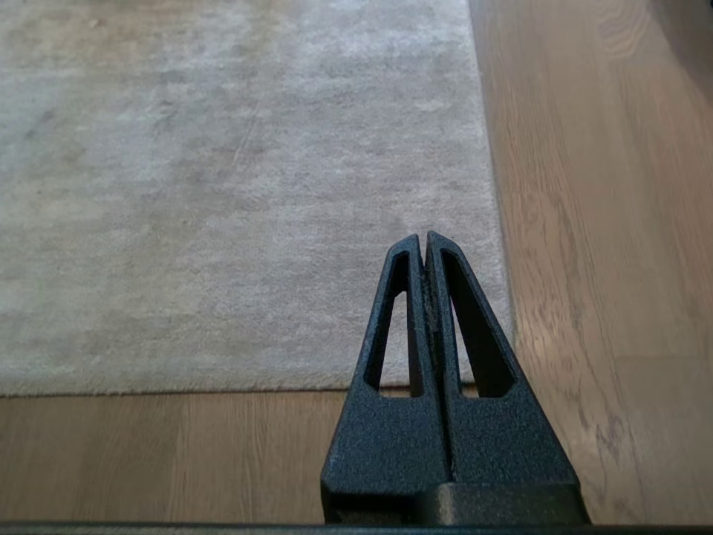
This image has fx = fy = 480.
What's the distance to the spot at (256,267) from the camera position?
[A] 541 mm
[B] 1179 mm
[C] 799 mm
C
Please estimate how far the spot at (465,56) lies from the spot at (191,24).
[A] 615 mm
[B] 931 mm
A
Estimate how far from the lens the spot at (191,24) is.
[A] 1093 mm
[B] 2253 mm
[C] 4644 mm
[D] 531 mm
A
Looking at this photo, is the spot at (465,56) or the spot at (5,490) farther from where the picture was taken?
[A] the spot at (465,56)
[B] the spot at (5,490)
A
Does the spot at (706,99) sit beyond the 1800 mm mark from the camera?
[A] Yes
[B] No
B
I'm wondering how far the spot at (5,490) is from the spot at (256,267).
[A] 470 mm
[B] 938 mm
[C] 664 mm
[D] 333 mm
A
distance camera the spot at (556,395)
[A] 164 mm
[B] 668 mm
[C] 332 mm
B
